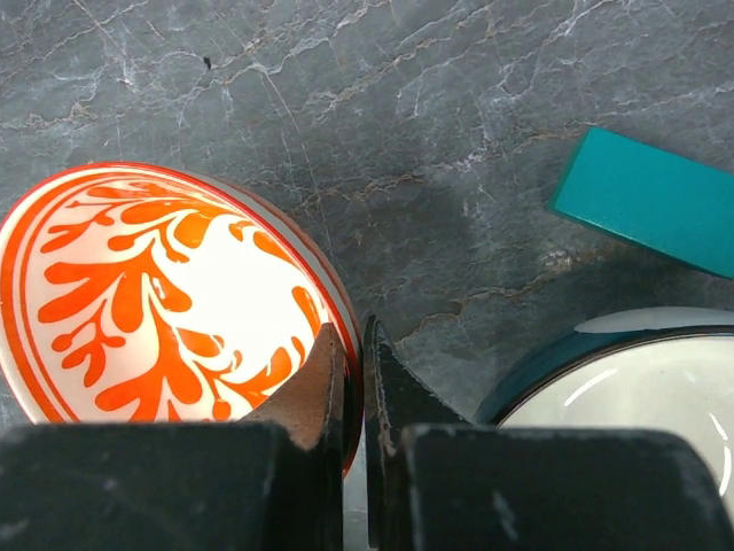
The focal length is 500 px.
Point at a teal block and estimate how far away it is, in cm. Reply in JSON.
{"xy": [663, 201], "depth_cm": 13.1}
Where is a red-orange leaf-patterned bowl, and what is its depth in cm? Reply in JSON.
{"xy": [166, 292], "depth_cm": 17.4}
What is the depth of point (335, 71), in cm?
17.5
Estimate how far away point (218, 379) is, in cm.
18.2
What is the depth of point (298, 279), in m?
0.16
